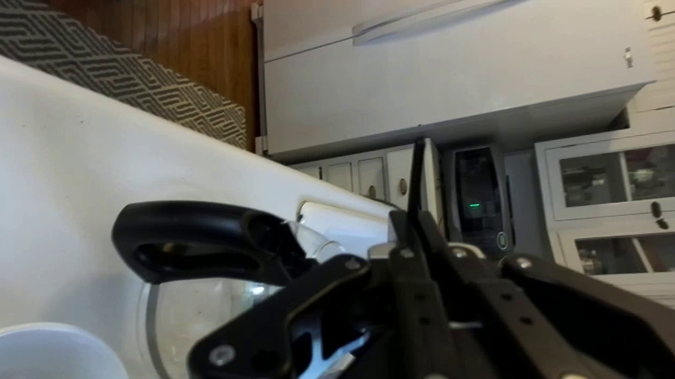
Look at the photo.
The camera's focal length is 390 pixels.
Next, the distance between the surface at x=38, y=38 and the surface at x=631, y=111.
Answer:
235 cm
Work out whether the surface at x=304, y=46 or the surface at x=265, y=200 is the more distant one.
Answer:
the surface at x=304, y=46
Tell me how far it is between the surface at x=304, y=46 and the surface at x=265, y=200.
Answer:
180 cm
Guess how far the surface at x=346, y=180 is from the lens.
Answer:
201 cm
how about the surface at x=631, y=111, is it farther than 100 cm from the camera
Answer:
yes
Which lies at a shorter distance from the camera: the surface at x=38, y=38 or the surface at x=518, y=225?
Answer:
the surface at x=38, y=38
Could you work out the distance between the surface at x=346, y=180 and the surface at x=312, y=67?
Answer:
63 cm
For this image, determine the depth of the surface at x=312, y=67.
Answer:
206 cm
